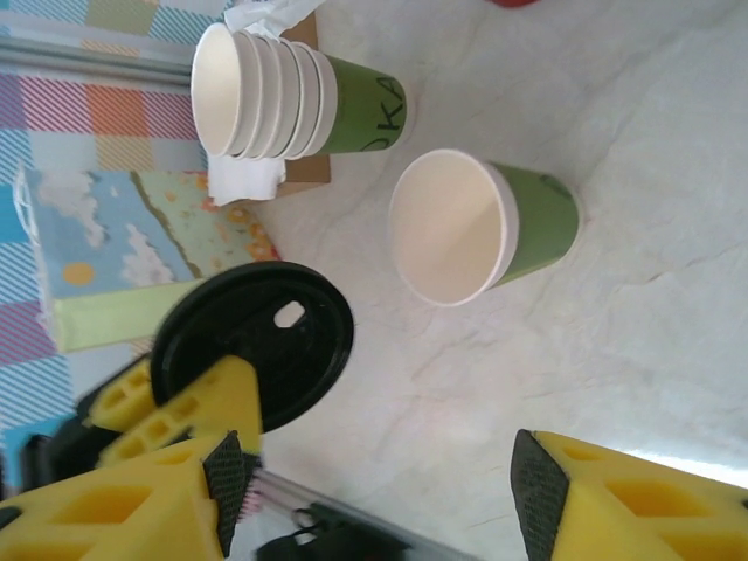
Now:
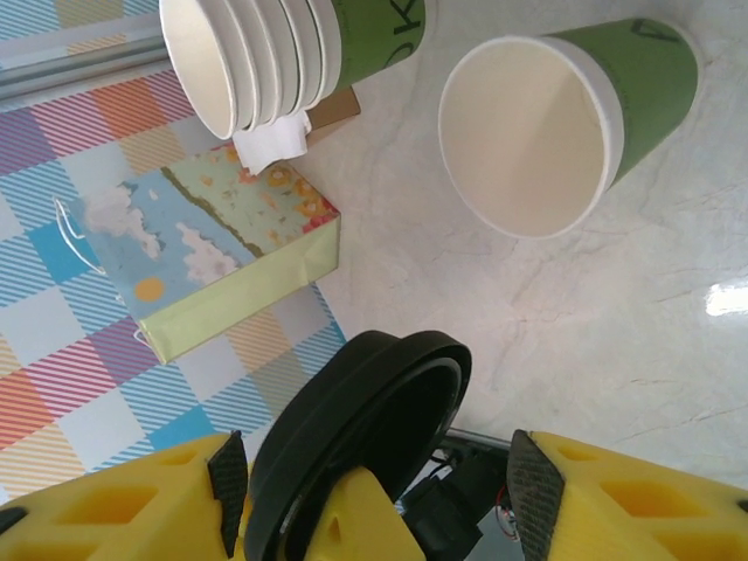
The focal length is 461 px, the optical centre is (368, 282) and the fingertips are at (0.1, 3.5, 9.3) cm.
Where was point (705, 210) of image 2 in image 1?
[570, 329]
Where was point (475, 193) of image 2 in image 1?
[407, 259]
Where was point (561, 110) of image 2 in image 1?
[486, 223]
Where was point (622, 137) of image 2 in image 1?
[515, 244]
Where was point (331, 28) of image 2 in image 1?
[330, 106]
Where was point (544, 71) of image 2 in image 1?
[475, 186]
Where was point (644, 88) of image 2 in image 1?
[537, 218]
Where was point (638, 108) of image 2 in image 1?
[531, 231]
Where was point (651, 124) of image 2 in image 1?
[539, 246]
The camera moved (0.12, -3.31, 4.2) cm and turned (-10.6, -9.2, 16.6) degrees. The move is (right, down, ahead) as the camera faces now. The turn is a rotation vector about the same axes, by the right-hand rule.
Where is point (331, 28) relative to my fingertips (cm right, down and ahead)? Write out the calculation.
Same point in image 1: (330, 106)
Lens distortion: small, but there's too little parallax to triangulate reliably
Depth by eye ~ 27.2 cm
Right of the camera = (x - centre x) * depth / focal length = (331 - 368) * 27.2 / 461 = -2.2 cm
Down from the camera = (y - centre y) * depth / focal length = (28 - 282) * 27.2 / 461 = -15.0 cm
Offset = (right, down, depth) - fingertips = (-2.2, -15.0, 27.2) - (0.1, 3.5, 9.3) = (-2.3, -18.5, 17.9) cm
If I closed now, would that point be between the fingertips? no
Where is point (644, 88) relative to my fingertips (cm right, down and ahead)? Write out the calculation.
Same point in image 1: (537, 218)
Lens distortion: small
Corrected for the turn = (537, 218) rotated by (10.6, 9.2, -16.6) degrees = (596, 56)
Parallax in x = 596 - 644 = -48 px
Pixels from centre = 596 - 368 = 228 px
Depth = (focal length * move right - pixels from centre * move ahead) / parallax = (461 * 0.12 - 228 * 4.2) / (-48) = (55.32 - 957.6) / (-48) = -902.28 / (-48) = 18.8 cm
Right of the camera ~ 11.4 cm
Down from the camera ~ -8.0 cm
Offset = (right, down, depth) - fingertips = (11.4, -8.0, 18.8) - (0.1, 3.5, 9.3) = (11.3, -11.5, 9.5) cm
If I closed now, would that point be between the fingertips? no
